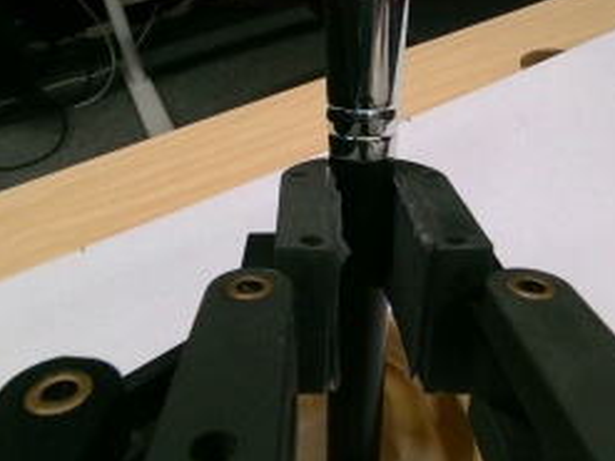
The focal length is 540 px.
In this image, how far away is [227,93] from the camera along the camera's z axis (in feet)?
4.945

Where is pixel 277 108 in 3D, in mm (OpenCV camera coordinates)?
(-19, -80, 353)

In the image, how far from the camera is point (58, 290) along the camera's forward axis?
256 millimetres

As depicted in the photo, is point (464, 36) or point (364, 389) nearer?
point (364, 389)

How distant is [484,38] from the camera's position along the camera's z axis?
1.351ft

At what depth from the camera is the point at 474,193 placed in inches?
10.64

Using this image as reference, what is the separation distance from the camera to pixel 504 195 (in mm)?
268

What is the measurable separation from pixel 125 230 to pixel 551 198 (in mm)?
213

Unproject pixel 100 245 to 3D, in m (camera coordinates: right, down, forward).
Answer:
(-0.102, 0.007, 0.271)

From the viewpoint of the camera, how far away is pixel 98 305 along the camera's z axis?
0.247 m

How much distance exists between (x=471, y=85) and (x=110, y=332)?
11.03 inches

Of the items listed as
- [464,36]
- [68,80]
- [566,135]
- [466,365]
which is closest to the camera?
[466,365]

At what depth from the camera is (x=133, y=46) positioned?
1.461 meters

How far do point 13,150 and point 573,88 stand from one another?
1.450 metres

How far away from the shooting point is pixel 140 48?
1.696m

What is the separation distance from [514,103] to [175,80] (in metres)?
1.386

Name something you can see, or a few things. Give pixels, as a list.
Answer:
- thin upright brush handle (362, 320)

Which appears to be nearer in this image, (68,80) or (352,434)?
(352,434)
